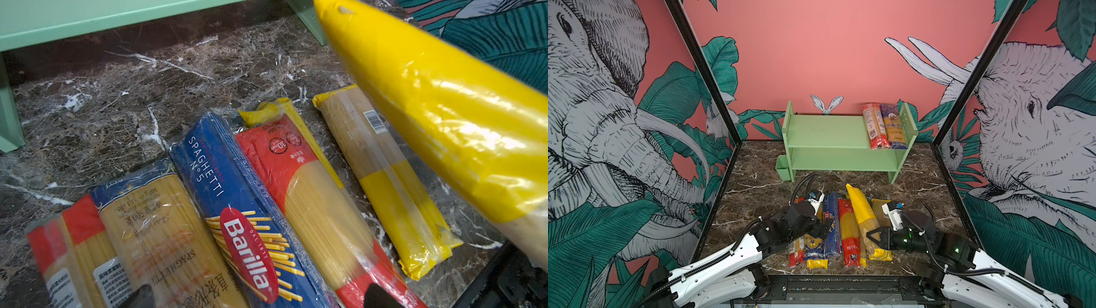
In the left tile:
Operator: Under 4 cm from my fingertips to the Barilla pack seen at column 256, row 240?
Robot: no
